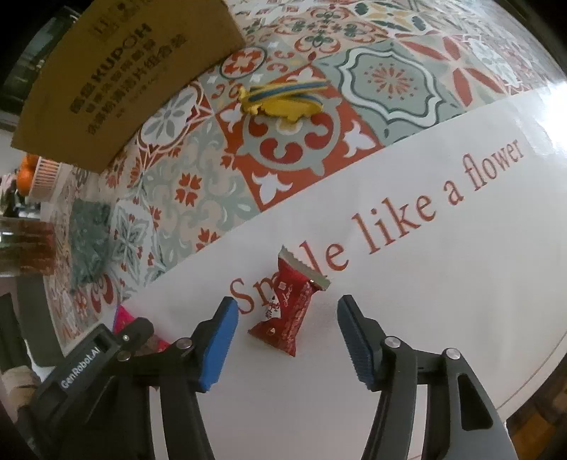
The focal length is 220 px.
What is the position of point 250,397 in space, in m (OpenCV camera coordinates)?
(-0.029, 0.122, 0.140)

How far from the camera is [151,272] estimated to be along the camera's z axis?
16.5 cm

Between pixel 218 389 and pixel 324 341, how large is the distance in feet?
0.338

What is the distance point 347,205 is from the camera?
12.8 centimetres

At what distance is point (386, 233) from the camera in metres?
0.122

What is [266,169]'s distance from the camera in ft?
0.463

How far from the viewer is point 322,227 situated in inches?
5.18

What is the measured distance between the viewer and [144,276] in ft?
0.550

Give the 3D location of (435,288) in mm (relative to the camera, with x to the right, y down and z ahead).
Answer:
(94, 29, 113)

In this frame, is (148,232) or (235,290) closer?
(235,290)

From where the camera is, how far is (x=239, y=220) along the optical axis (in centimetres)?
14.5

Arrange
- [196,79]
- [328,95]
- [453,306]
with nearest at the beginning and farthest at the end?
[453,306], [328,95], [196,79]

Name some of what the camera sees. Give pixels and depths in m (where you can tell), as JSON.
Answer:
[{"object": "small red candy wrapper", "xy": [290, 307], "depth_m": 0.116}, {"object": "brown vase", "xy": [28, 247]}]

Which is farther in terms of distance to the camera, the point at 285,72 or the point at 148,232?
the point at 148,232

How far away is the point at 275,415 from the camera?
13.5 centimetres

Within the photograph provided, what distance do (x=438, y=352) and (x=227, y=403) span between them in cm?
17.1

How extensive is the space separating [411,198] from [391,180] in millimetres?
17

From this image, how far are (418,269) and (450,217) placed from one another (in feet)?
0.135
